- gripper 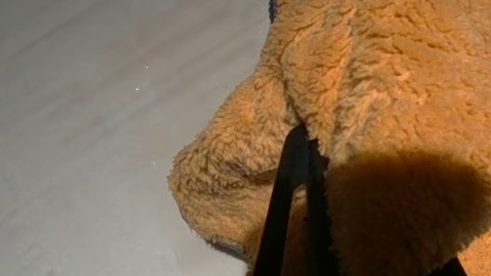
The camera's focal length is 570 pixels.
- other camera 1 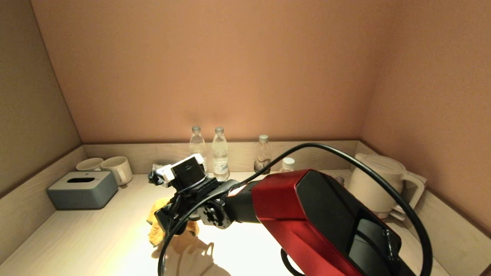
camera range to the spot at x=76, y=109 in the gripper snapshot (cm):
27.7
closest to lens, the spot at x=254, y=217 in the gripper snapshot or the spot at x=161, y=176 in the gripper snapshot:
spot at x=254, y=217 in the gripper snapshot
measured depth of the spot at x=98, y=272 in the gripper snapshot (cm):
24.9
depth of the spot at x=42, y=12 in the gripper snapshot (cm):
29.8
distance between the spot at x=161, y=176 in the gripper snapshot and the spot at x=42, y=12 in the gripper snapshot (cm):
11.0
